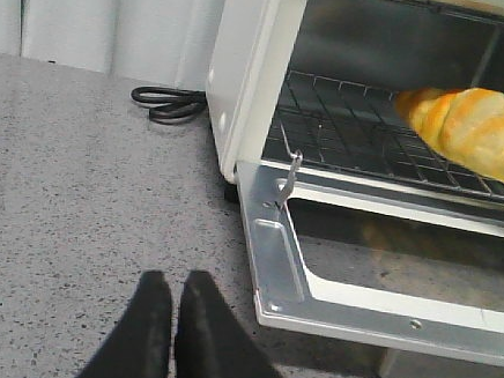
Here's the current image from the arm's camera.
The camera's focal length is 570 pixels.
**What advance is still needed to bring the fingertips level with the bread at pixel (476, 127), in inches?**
10.7 in

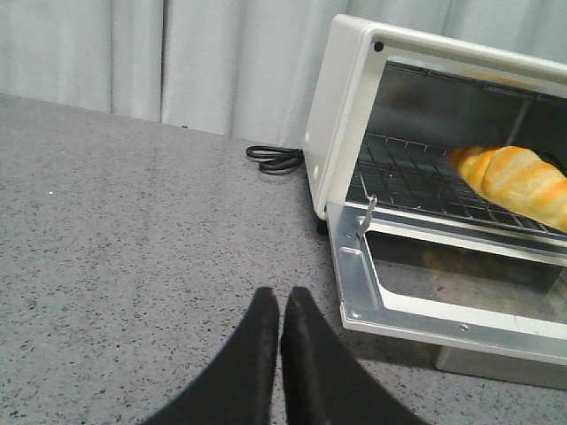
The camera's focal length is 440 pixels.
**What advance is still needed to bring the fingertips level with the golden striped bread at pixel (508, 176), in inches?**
10.7 in

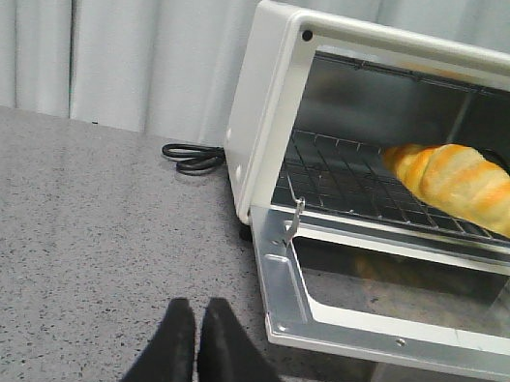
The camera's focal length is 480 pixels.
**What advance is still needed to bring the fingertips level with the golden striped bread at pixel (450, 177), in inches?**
10.7 in

